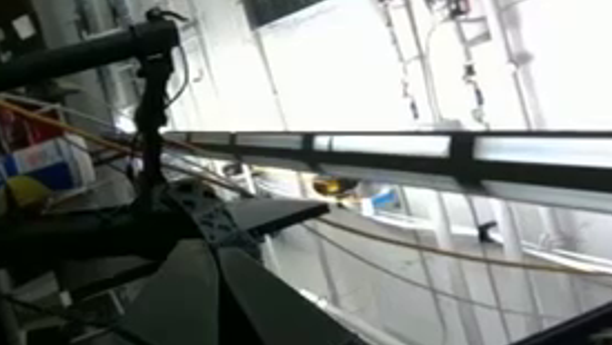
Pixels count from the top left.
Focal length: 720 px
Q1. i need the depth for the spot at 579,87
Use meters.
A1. 2.759 m, roughly.

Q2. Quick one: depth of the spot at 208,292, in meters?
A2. The spot at 208,292 sits about 0.087 m away.

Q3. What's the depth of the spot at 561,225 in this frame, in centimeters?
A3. Roughly 299.4 cm.

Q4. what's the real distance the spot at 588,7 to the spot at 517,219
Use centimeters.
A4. approx 92.0 cm

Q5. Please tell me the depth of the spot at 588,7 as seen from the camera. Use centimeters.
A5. 265.3 cm or so.

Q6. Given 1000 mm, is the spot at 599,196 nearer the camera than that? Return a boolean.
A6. False

